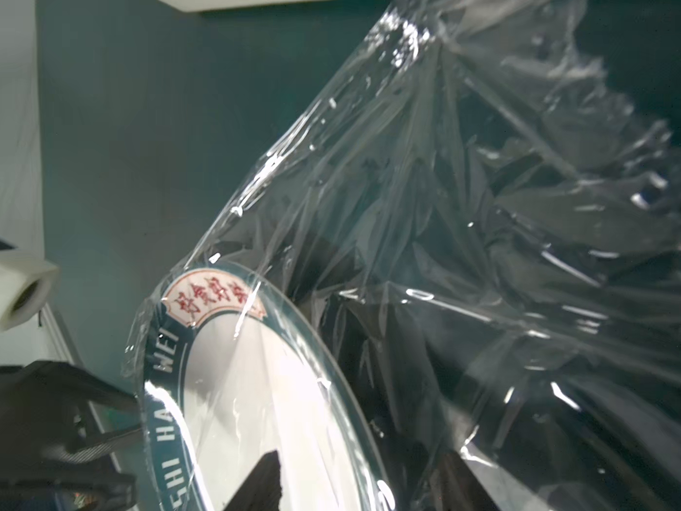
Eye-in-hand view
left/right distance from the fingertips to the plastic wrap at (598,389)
5.9 centimeters right
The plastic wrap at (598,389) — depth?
8.3 centimeters
